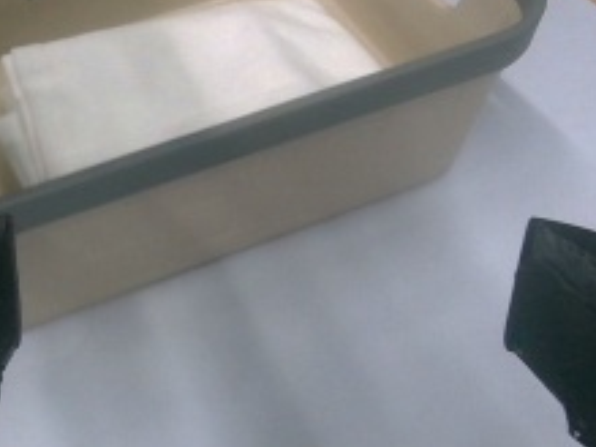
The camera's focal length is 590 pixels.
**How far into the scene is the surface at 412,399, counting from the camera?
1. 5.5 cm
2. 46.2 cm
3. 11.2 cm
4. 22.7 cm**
4

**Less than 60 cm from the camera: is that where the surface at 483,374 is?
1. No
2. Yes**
2

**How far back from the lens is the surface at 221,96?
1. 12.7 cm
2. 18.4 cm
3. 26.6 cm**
3

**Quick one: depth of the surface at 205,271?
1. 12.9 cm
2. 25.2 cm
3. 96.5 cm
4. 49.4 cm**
2

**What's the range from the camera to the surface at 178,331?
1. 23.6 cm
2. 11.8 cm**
1

